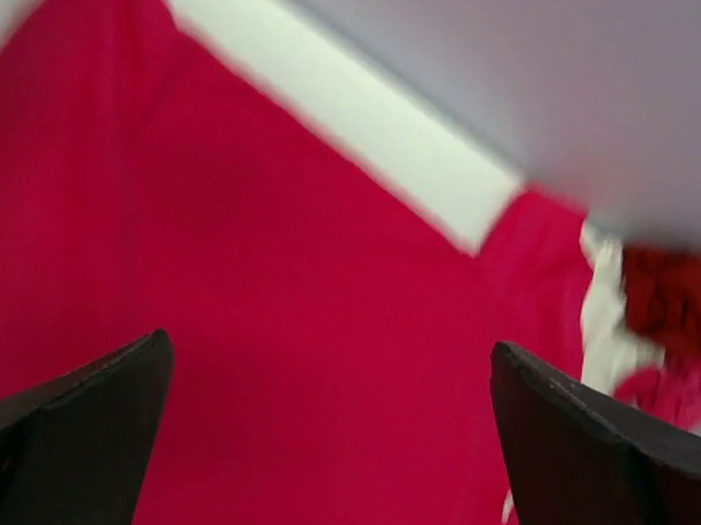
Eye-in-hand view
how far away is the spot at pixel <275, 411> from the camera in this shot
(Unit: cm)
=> Around 43.0 centimeters.
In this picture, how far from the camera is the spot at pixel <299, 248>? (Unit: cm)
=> Around 44.8 centimeters.
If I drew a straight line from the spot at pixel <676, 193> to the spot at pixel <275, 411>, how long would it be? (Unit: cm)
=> Around 44.3 centimeters.
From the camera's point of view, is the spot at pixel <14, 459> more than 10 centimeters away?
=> No.
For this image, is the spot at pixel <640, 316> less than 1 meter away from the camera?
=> Yes.
